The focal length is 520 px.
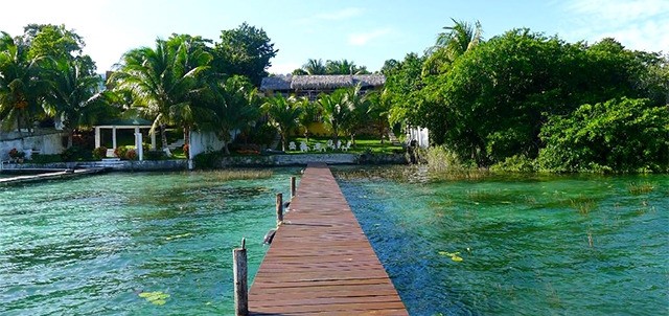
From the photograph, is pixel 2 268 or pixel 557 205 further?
pixel 557 205

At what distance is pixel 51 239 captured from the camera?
37.2 feet

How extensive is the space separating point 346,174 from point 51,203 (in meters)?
13.3

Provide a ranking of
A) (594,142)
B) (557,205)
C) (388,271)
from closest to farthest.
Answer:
(388,271) → (557,205) → (594,142)

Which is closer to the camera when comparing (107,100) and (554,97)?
(554,97)

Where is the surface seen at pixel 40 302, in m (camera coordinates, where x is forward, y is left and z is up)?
(7.13, 4.06, -2.00)

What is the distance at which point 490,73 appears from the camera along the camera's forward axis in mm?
25516

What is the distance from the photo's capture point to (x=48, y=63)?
1256 inches

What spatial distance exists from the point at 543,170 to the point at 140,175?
19.9m

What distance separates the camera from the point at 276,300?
536 centimetres

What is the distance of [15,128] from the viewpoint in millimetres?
33688

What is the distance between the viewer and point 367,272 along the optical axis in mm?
6332

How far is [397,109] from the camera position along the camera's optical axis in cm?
2827

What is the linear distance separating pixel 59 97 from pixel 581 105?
2929 centimetres

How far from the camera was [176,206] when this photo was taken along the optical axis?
15.7 metres

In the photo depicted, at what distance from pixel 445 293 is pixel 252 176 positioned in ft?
60.8

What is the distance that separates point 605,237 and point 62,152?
1248 inches

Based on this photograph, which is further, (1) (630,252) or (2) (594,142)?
(2) (594,142)

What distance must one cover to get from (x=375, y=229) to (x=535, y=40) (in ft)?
61.6

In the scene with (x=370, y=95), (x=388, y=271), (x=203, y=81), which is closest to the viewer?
(x=388, y=271)

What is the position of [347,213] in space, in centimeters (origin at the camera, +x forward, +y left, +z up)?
(1076, -27, -116)

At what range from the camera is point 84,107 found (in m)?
31.4

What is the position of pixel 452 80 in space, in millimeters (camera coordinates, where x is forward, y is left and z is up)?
(25391, -5772, 3822)
